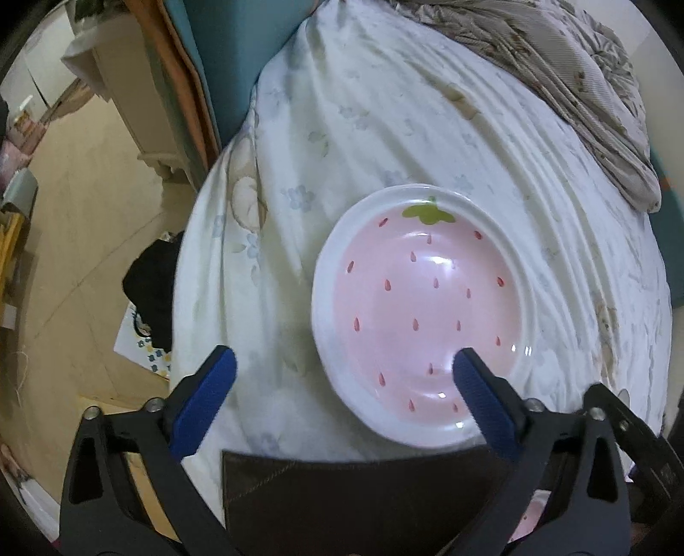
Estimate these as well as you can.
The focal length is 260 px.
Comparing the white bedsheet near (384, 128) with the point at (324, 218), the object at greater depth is the white bedsheet near (384, 128).
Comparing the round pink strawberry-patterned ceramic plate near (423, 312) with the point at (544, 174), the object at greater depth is the point at (544, 174).
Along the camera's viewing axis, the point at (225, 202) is 16.7 centimeters out.
